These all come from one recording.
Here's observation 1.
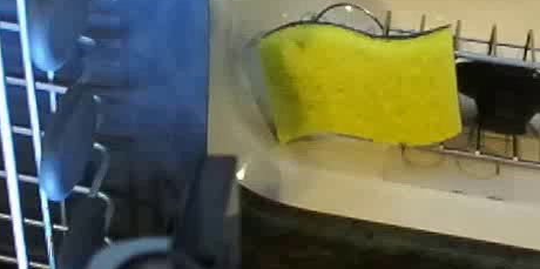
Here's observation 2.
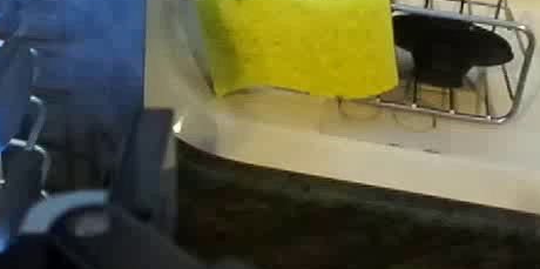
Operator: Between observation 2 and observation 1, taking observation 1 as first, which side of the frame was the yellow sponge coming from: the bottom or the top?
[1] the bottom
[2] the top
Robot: 1
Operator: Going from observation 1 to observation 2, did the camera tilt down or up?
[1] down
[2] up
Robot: 1
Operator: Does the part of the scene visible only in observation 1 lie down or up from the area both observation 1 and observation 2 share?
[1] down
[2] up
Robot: 2
